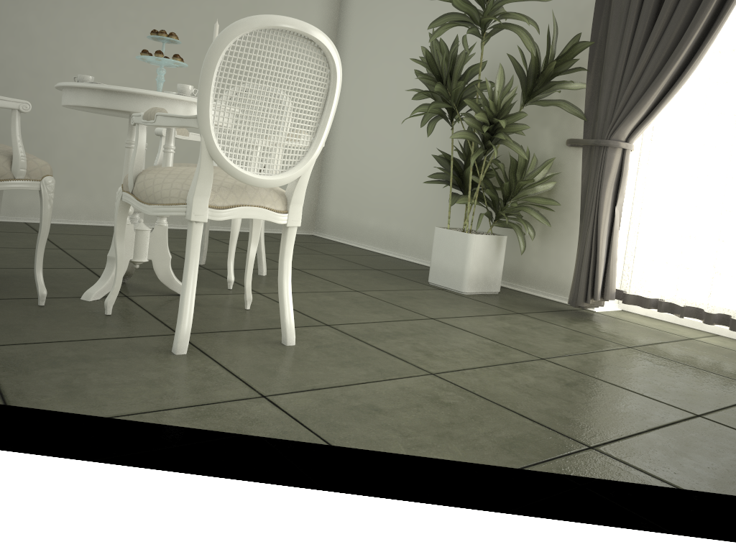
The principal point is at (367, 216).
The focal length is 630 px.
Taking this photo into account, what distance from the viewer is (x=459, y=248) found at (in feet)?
12.1

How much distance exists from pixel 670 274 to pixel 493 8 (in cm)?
169

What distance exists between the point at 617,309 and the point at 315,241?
8.43ft

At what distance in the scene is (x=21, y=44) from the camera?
4362mm

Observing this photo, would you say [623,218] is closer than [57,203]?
Yes

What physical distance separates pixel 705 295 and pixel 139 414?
276 centimetres

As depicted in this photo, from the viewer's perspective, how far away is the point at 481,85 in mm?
4070

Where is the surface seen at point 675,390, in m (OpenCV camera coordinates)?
(1.07, 0.61, 2.21)

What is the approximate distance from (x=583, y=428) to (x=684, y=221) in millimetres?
1892

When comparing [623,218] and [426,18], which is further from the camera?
[426,18]

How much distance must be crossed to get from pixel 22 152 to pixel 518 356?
1940 millimetres

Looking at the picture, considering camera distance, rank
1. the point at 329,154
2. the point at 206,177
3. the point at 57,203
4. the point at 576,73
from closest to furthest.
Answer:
the point at 206,177 < the point at 576,73 < the point at 57,203 < the point at 329,154

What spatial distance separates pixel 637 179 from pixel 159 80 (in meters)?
2.50

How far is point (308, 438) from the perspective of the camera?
4.78 feet

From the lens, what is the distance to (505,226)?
385cm

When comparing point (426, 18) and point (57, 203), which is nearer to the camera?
point (57, 203)

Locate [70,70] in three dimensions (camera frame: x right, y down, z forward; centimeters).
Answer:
(-214, -105, 457)

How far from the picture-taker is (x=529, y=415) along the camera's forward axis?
1.79m

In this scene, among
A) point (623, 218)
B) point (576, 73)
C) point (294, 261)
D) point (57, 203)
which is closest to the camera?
point (623, 218)

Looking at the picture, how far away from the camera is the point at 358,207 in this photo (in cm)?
548

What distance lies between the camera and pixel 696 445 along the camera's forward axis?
1.71 m

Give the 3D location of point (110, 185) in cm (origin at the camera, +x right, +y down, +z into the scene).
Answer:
(-196, -24, 483)

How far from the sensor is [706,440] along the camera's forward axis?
1.75 m
